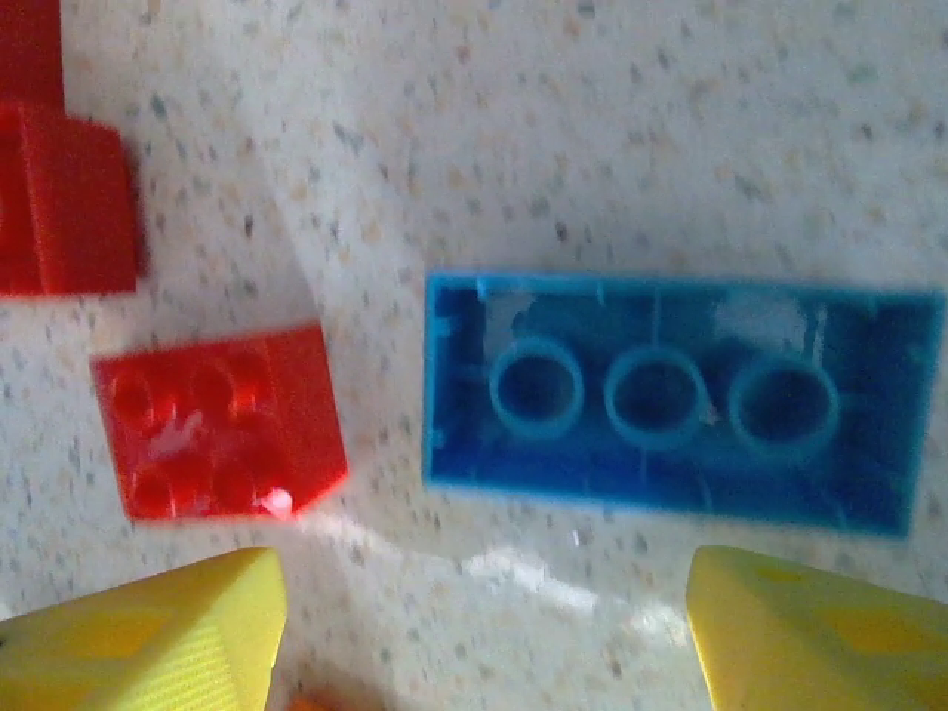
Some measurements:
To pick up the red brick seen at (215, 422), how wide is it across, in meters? 0.040 meters
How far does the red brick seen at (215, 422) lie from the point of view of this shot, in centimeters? 9.8 centimeters
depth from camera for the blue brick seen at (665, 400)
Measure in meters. 0.080 meters
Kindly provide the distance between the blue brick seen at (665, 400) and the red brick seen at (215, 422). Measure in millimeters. 73 millimeters
